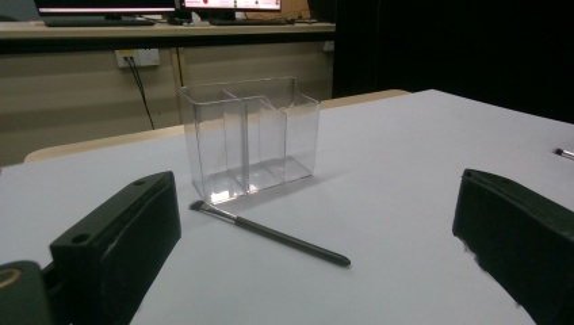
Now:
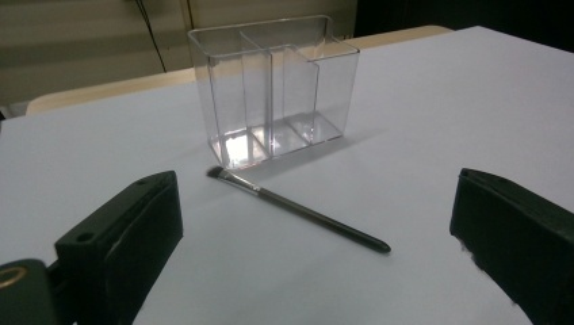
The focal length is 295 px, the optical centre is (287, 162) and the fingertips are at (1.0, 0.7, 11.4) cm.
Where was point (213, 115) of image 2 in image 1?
[197, 158]
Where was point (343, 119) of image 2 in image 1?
[311, 162]
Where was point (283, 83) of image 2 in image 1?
[259, 134]
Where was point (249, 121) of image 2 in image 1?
[229, 162]
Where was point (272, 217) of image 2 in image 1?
[247, 241]
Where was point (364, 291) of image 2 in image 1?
[327, 298]
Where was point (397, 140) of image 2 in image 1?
[360, 178]
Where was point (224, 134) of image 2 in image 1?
[206, 174]
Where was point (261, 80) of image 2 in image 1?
[239, 129]
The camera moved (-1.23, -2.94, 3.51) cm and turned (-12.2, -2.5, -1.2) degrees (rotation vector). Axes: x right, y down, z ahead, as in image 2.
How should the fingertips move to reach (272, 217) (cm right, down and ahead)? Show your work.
In image 1: (247, 241)
Lens distortion: small
With the camera's turn undone = (247, 241) rotated by (12.2, 2.5, 1.2) degrees = (260, 175)
Disparity in y = 175 - 217 = -42 px
Pixels from centre = 175 - 162 = 13 px
Depth = (focal length × move down - pixels from centre × move ahead) / disparity = (295 × (-2.94) - 13 × 3.51) / (-42) = (-867.3 - 45.63) / (-42) = -912.93 / (-42) = 21.7 cm
Right of the camera = (x - centre x) × depth / focal length = (272 - 287) × 21.7 / 295 = -1.1 cm
Down from the camera = (y - centre y) × depth / focal length = (217 - 162) × 21.7 / 295 = 4.0 cm
Offset = (right, down, depth) - fingertips = (-1.1, 4.0, 21.7) - (1.0, 0.7, 11.4) = (-2.1, 3.3, 10.3) cm
Between the fingers? no
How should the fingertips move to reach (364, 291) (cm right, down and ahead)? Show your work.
In image 1: (327, 298)
Lens distortion: small
With the camera's turn undone = (327, 298) rotated by (12.2, 2.5, 1.2) degrees = (335, 229)
Disparity in y = 229 - 291 = -62 px
Pixels from centre = 229 - 162 = 67 px
Depth = (focal length × move down - pixels from centre × move ahead) / disparity = (295 × (-2.94) - 67 × 3.51) / (-62) = (-867.3 - 235.17) / (-62) = -1102.47 / (-62) = 17.8 cm
Right of the camera = (x - centre x) × depth / focal length = (364 - 287) × 17.8 / 295 = 4.6 cm
Down from the camera = (y - centre y) × depth / focal length = (291 - 162) × 17.8 / 295 = 7.8 cm
Offset = (right, down, depth) - fingertips = (4.6, 7.8, 17.8) - (1.0, 0.7, 11.4) = (3.6, 7.1, 6.4) cm
Between the fingers? no
